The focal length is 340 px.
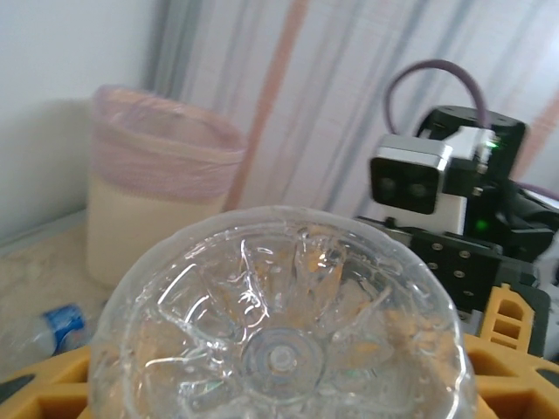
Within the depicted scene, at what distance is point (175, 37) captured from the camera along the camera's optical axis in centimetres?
77.5

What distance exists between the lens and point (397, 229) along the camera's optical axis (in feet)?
0.787

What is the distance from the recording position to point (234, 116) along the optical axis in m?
0.813

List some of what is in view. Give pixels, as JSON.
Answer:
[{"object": "clear bottle", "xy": [279, 332]}]

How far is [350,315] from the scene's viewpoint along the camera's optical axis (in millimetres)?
73

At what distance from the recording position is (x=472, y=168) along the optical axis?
18.8 cm

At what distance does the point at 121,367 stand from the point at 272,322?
0.030 meters

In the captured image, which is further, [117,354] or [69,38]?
[69,38]

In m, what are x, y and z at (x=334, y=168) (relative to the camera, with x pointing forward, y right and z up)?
(0.774, 0.134, 0.089)

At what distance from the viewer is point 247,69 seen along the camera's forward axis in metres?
0.769

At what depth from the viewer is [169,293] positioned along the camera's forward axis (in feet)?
0.239

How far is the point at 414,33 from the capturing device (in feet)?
2.129

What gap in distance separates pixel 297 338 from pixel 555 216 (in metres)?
0.331

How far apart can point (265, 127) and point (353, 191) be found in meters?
0.252

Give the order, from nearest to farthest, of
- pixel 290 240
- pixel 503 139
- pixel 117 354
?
pixel 117 354, pixel 290 240, pixel 503 139

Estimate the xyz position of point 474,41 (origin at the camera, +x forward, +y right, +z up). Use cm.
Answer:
(62.2, 36.7, 30.6)

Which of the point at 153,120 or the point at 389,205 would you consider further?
the point at 153,120

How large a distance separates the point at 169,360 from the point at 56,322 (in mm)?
488
